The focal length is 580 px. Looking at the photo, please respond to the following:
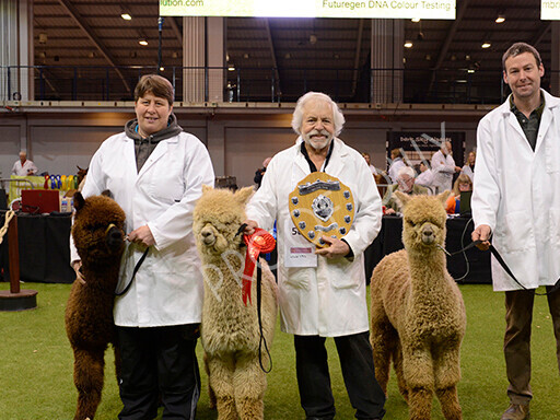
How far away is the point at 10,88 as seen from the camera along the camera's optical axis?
16983 mm

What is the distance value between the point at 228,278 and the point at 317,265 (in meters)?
0.44

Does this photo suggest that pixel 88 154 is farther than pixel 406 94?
No

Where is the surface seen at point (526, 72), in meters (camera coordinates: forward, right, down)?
(2.87, 1.25, -0.70)

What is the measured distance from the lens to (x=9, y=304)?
20.3 ft

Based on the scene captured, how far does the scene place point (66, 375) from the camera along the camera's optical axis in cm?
417

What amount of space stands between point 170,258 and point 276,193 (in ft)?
2.04

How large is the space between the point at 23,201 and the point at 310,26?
15038 mm

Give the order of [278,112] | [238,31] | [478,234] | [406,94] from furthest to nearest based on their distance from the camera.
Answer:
[406,94] → [238,31] → [278,112] → [478,234]

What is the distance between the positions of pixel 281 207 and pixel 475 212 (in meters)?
1.00

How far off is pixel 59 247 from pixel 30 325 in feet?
7.91

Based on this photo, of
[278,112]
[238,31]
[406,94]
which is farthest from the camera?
[406,94]

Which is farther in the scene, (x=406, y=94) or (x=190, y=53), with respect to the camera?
(x=406, y=94)

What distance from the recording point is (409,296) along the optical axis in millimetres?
3051

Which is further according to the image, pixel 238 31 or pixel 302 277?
pixel 238 31

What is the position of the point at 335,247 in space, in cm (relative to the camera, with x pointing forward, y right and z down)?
(275, 26, 18)

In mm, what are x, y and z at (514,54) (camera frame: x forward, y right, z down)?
(2890, 1197, -796)

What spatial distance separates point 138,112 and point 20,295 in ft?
12.9

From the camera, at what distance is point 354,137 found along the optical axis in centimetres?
1730

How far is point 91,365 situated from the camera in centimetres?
308

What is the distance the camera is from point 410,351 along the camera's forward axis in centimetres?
300

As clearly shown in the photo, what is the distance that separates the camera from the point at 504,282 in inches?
116

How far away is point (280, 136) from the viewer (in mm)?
17707
